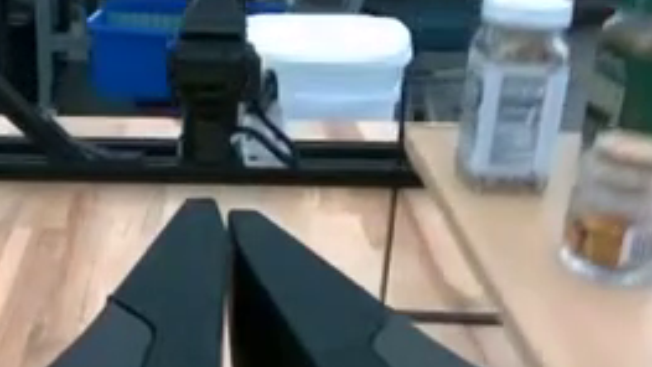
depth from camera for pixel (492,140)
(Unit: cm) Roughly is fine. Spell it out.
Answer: forty-seven centimetres
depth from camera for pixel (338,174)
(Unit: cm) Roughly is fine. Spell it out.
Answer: eighty-two centimetres
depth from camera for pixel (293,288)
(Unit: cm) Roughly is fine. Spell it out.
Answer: eight centimetres
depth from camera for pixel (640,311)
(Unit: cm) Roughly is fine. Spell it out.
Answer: thirty-eight centimetres
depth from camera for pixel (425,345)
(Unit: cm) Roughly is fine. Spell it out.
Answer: seven centimetres
